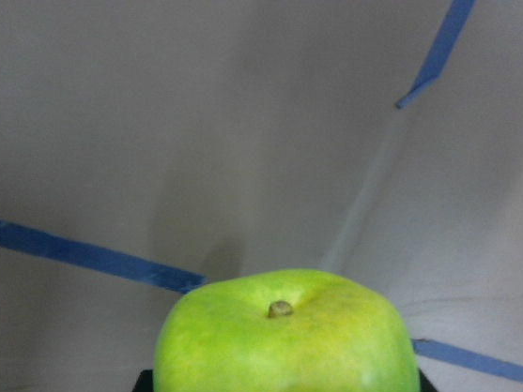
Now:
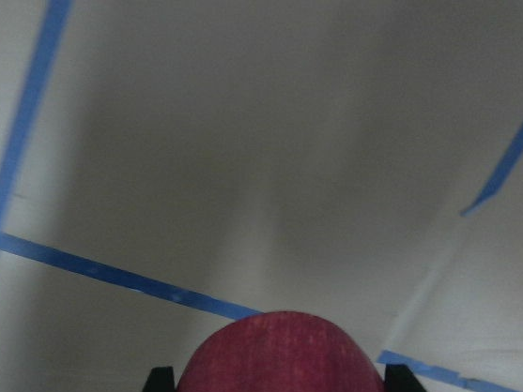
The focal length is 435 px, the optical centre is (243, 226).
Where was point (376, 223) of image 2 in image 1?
[286, 117]
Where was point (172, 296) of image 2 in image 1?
out of view
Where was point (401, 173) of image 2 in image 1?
[314, 40]
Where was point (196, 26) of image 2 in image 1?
out of view
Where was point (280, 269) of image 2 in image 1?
[151, 187]
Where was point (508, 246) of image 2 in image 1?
[456, 153]
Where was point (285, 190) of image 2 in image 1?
[149, 60]
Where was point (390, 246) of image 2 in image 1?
[306, 151]
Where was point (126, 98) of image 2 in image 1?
out of view
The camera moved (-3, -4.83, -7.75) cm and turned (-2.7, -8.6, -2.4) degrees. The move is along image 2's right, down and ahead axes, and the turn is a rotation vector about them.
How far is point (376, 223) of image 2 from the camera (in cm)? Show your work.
In image 1: (286, 117)
Lens distortion: small
Corrected for the turn = (286, 117) rotated by (2.7, 8.6, 2.4) degrees = (360, 95)
Parallax in y = 95 − 223 = -128 px
Pixels from centre = 95 − 226 = -131 px
Depth = (focal length × move down − pixels from centre × move ahead) ÷ parallax = (435 × (-4.83) − (-131) × (-7.75)) ÷ (-128) = (-2101.05 − 1015.25) ÷ (-128) = -3116.3 ÷ (-128) = 24.3 cm
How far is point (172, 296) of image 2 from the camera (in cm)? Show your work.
In image 1: out of view, so can't triangulate
Estimated depth ≈ 24.8 cm
